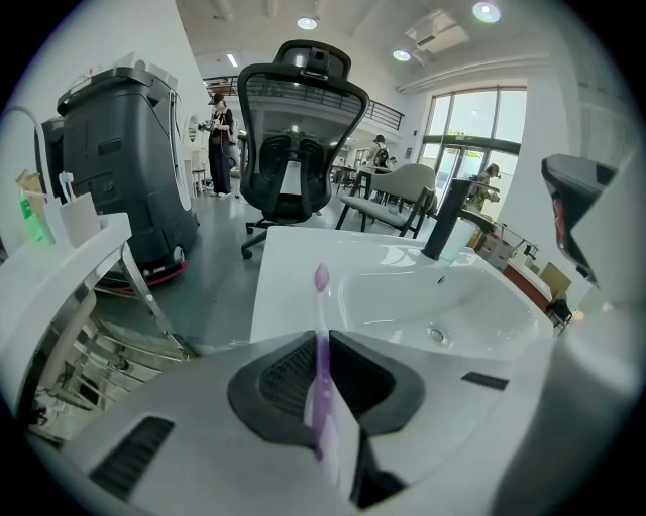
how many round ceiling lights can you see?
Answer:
three
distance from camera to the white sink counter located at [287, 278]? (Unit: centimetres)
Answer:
17.4 cm
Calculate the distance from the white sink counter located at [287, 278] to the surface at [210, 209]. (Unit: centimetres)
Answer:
193.9 cm
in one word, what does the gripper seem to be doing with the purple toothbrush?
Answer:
holding
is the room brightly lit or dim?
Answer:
brightly lit
